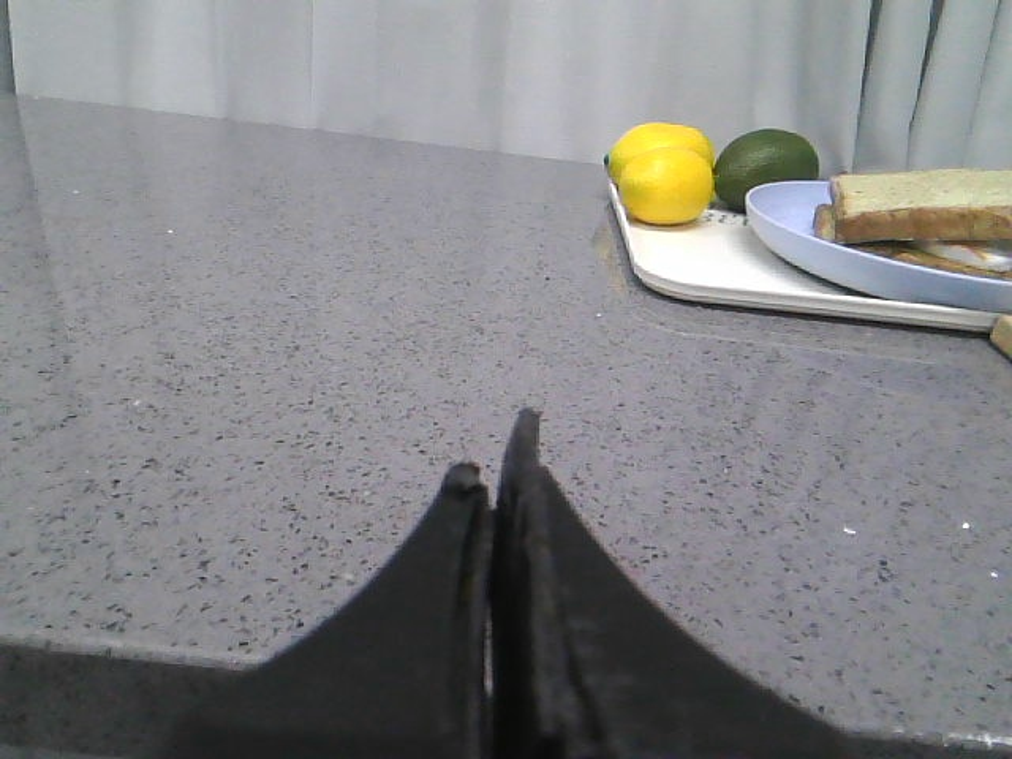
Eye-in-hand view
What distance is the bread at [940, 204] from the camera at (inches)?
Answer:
18.4 in
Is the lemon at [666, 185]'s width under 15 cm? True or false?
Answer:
true
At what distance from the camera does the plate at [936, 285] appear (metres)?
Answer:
0.424 m
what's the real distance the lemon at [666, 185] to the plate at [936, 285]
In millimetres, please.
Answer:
186 mm
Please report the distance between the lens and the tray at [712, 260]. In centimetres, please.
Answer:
50.9 cm
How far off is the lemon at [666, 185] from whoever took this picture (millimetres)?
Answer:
540 mm
